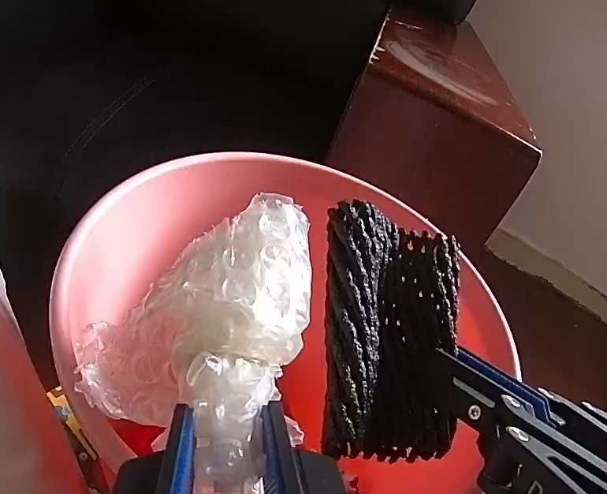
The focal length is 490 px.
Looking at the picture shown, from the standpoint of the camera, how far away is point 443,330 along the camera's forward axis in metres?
0.19

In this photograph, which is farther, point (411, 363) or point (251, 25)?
point (251, 25)

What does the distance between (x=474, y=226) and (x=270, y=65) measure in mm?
525

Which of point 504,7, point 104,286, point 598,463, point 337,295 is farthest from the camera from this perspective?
point 504,7

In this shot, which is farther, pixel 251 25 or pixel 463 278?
pixel 251 25

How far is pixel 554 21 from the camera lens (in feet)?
2.94

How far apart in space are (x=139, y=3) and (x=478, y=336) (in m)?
0.86

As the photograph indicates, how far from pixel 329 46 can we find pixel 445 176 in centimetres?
47.0

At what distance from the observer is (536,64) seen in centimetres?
97.5

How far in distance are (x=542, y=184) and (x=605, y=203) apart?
0.639 feet

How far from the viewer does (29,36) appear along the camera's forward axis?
2.173ft

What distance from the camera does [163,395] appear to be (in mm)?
131

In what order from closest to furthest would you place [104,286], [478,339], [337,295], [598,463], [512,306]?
[598,463], [337,295], [104,286], [478,339], [512,306]

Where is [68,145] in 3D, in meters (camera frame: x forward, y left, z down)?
(0.502, 0.264, -0.122)

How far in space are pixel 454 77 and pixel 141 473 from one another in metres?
0.49

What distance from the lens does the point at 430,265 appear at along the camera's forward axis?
20.1cm

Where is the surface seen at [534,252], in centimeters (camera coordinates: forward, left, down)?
(127.4, -66.1, 0.1)

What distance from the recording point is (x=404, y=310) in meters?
0.19

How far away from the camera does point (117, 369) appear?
0.14 meters

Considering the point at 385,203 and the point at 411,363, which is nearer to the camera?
the point at 411,363

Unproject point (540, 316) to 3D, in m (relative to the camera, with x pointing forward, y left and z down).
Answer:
(1.197, -0.647, 0.168)

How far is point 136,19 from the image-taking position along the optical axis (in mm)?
826

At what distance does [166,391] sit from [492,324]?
7.22 inches
